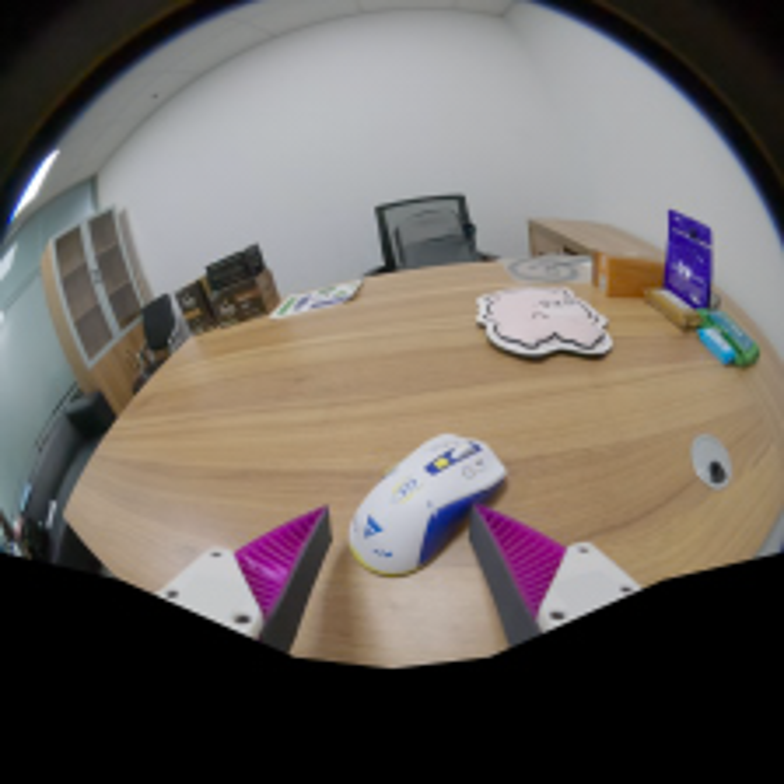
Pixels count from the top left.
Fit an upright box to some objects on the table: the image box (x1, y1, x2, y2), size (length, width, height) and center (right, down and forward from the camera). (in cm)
white computer mouse: [350, 434, 508, 574]; [11.1, 5.1, 4.3]; [2.3, 7.5, 19.2] cm

